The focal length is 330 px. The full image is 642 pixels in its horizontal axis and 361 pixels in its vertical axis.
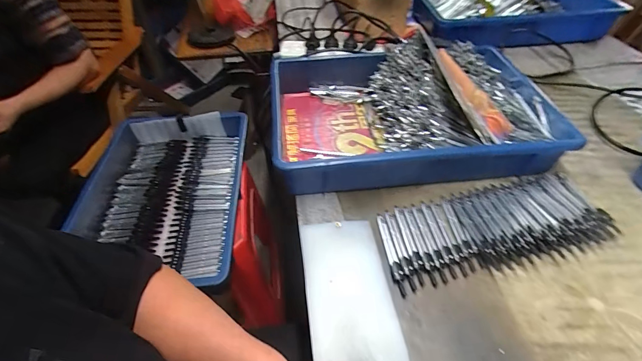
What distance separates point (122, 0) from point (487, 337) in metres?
1.28

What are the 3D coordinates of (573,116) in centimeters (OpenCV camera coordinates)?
(45.3, -11.5, 58.5)

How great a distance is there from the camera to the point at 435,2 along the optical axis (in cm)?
73.5

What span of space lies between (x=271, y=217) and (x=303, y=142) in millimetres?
370

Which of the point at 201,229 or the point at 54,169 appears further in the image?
the point at 54,169

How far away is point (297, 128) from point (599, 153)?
49.0 centimetres

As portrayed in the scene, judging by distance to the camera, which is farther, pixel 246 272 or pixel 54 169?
pixel 54 169

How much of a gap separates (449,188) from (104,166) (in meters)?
0.63

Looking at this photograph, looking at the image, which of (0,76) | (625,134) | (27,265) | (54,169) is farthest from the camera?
(54,169)

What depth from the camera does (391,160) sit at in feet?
1.38

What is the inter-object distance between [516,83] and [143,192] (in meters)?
0.71

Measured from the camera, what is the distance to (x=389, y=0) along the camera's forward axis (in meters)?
0.72

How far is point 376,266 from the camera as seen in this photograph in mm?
388

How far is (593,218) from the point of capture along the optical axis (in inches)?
16.72

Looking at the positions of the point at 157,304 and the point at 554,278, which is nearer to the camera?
the point at 157,304

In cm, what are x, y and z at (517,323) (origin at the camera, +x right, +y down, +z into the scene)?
(21.4, 15.6, 35.5)

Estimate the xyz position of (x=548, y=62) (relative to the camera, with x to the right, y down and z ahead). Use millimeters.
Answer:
(482, -250, 690)

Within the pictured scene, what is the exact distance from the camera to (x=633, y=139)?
21.56 inches

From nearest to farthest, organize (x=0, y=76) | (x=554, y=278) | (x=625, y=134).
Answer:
(x=554, y=278), (x=625, y=134), (x=0, y=76)

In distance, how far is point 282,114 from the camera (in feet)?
1.93

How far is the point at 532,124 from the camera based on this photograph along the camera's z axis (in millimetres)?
490

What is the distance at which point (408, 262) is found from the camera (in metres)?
0.39

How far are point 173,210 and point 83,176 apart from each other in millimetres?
474
